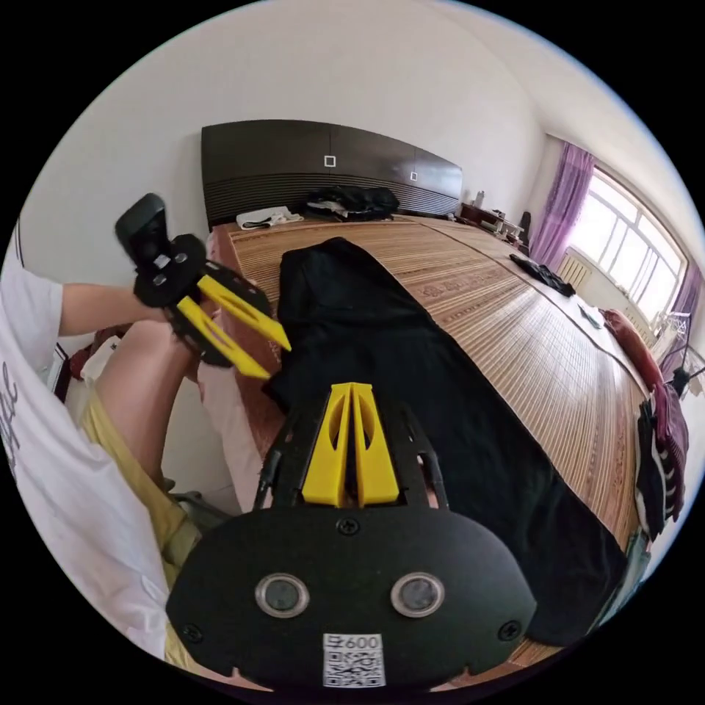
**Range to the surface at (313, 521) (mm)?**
45

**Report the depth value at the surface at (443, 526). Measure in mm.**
42

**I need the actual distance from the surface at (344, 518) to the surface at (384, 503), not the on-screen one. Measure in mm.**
17

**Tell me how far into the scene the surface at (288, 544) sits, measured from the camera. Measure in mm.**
39

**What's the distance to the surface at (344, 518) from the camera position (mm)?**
46

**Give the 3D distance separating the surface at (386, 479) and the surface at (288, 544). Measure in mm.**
37

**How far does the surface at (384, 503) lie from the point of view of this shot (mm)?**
57

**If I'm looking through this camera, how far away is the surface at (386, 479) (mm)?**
62

